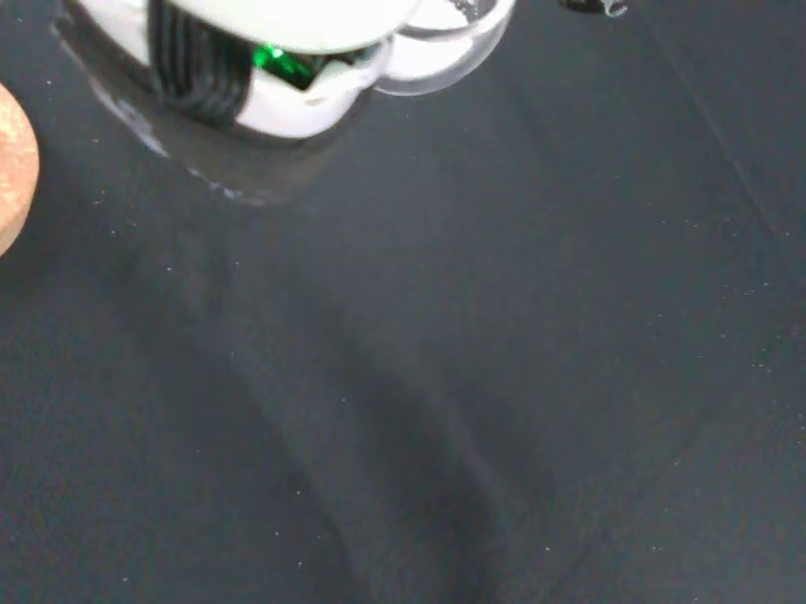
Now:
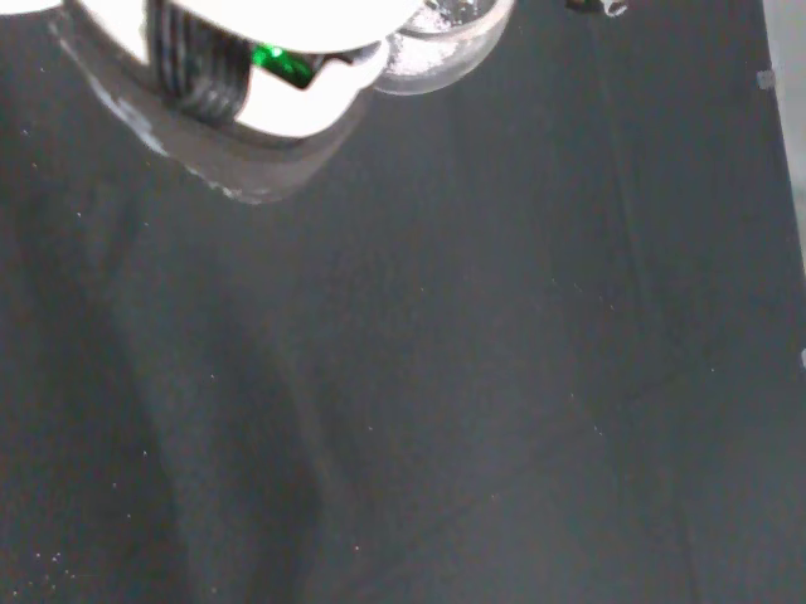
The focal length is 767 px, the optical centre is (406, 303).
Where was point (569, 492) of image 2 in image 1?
[757, 441]
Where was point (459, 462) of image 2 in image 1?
[625, 433]
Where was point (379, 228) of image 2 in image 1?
[462, 210]
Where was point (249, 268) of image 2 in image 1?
[345, 280]
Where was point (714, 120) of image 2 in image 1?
[771, 23]
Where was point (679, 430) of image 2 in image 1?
out of view
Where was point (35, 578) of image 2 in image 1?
out of view
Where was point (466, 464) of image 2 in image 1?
[634, 434]
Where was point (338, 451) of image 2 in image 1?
[492, 448]
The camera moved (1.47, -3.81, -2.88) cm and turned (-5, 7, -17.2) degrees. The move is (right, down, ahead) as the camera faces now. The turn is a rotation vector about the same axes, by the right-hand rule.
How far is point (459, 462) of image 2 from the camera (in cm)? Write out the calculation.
Same point in image 1: (625, 433)
Lens distortion: small
With the camera's turn undone = (625, 433) rotated by (5, -7, 17.2) degrees = (489, 406)
Parallax in y = 406 - 462 = -56 px
Pixels from centre = 406 - 303 = 103 px
Depth = (focal length * move down - pixels from centre * move ahead) / parallax = (767 * (-3.81) - 103 * (-2.88)) / (-56) = (-2922.27 - (-296.64)) / (-56) = -2625.63 / (-56) = 46.9 cm
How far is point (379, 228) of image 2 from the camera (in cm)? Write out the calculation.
Same point in image 1: (462, 210)
Lens distortion: small
With the camera's turn undone = (462, 210) rotated by (5, -7, 17.2) degrees = (405, 150)
Parallax in y = 150 - 228 = -78 px
Pixels from centre = 150 - 303 = -153 px
Depth = (focal length * move down - pixels from centre * move ahead) / parallax = (767 * (-3.81) - (-153) * (-2.88)) / (-78) = (-2922.27 - 440.64) / (-78) = -3362.91 / (-78) = 43.1 cm
